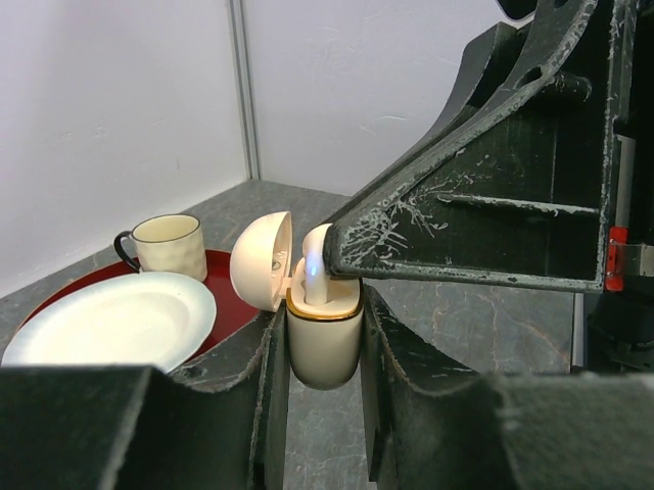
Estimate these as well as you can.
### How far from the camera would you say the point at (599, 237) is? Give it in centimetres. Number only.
11.6

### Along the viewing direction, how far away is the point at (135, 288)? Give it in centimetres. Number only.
50.2

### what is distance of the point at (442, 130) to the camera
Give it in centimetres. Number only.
14.2

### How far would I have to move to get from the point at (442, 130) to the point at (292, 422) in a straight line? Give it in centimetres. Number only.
32.1

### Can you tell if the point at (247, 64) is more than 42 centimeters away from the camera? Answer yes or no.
Yes.

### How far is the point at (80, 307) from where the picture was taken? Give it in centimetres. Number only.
47.0

